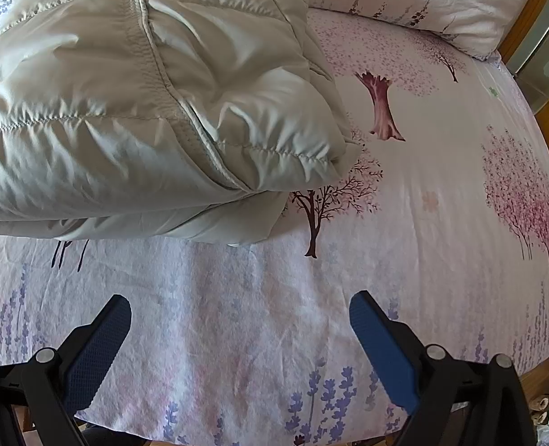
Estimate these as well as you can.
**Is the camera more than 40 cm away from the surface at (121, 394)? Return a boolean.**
false

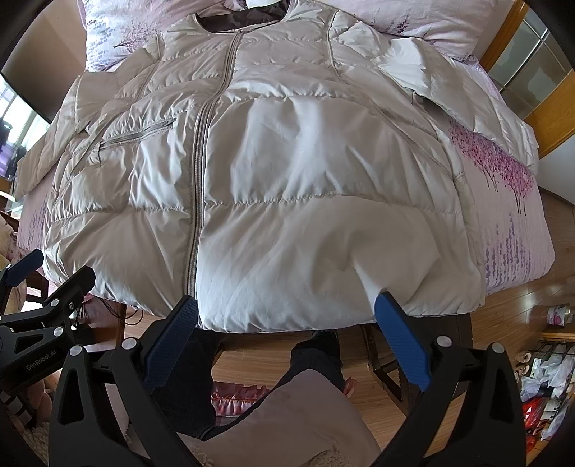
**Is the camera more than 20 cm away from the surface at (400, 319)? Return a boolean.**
false

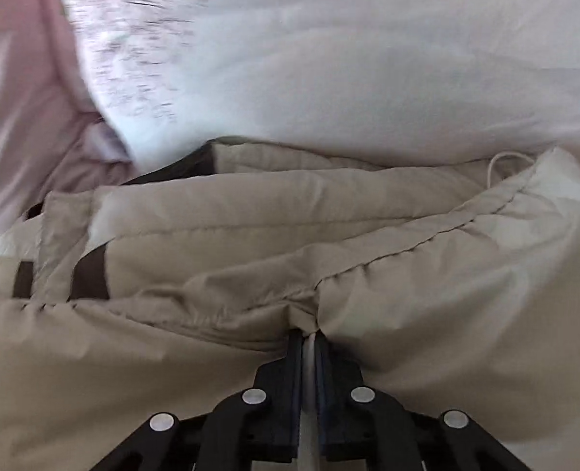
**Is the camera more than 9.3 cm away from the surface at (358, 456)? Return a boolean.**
false

